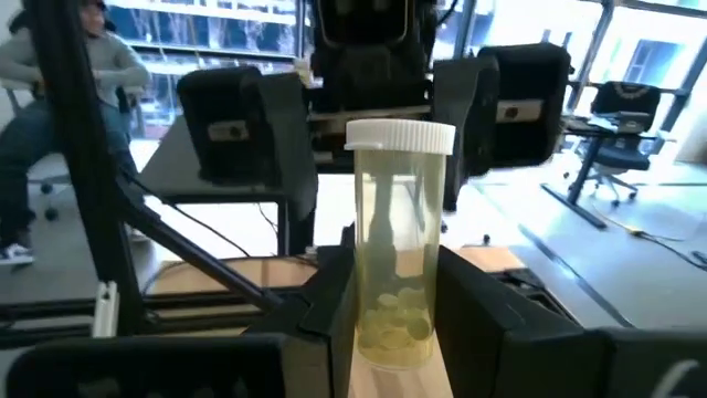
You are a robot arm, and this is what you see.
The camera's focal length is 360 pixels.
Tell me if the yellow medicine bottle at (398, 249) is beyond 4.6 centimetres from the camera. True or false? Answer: True
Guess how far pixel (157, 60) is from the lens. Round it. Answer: 306 centimetres
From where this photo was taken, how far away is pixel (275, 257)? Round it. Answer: 73 centimetres
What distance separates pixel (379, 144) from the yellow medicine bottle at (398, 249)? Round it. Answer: 3 centimetres
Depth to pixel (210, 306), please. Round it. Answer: 58 centimetres
